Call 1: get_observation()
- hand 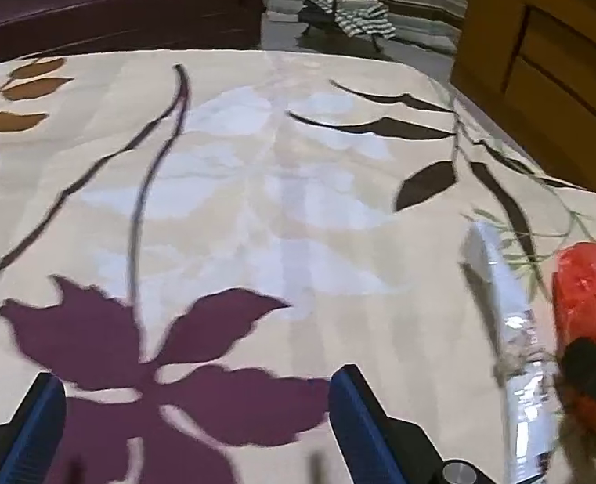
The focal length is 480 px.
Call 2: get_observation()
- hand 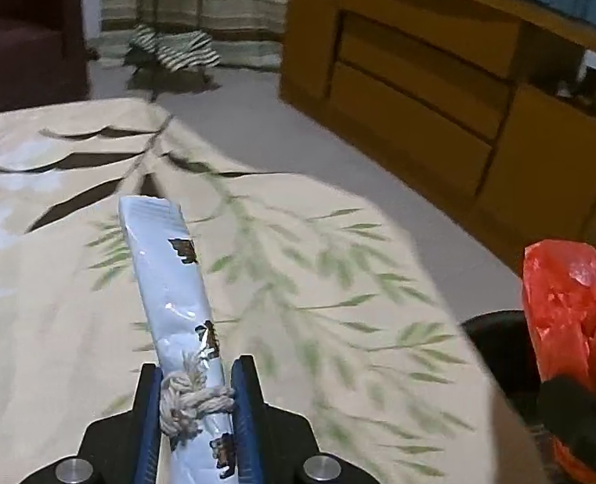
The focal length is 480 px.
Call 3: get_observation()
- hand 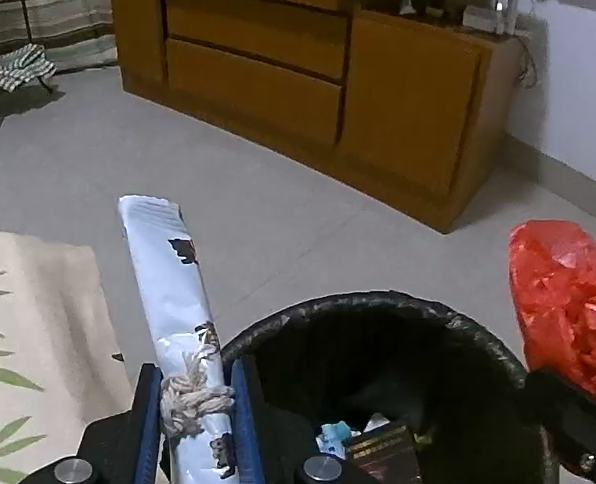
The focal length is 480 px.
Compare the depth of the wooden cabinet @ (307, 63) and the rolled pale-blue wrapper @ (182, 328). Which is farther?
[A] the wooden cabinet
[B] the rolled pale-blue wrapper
A

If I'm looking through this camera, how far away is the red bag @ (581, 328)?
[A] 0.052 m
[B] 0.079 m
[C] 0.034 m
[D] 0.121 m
D

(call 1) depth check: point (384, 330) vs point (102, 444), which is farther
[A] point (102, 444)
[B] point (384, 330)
B

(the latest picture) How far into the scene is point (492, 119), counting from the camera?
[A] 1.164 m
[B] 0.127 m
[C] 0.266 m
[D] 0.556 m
A

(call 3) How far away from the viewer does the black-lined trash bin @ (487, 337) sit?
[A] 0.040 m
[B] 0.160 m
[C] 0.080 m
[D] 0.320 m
D

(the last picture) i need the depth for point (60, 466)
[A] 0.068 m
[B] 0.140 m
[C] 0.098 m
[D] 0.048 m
A

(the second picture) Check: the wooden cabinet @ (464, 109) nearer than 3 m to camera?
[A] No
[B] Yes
B

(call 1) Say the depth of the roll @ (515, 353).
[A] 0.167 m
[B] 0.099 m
A

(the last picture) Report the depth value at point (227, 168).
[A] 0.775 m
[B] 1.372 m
B

